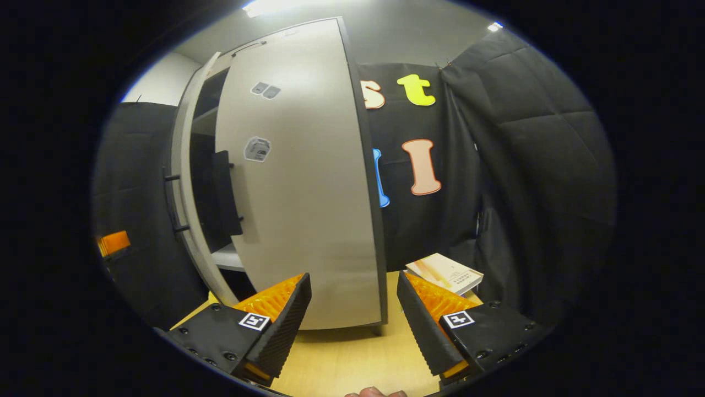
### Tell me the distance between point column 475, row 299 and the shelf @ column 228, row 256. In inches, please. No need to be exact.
34in.

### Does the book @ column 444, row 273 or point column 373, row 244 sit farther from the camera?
The book @ column 444, row 273.

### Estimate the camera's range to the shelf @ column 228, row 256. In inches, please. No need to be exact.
15in.

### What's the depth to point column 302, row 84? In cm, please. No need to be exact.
21cm.

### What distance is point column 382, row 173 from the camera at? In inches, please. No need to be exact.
29in.

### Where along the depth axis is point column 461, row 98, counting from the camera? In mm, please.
641mm.

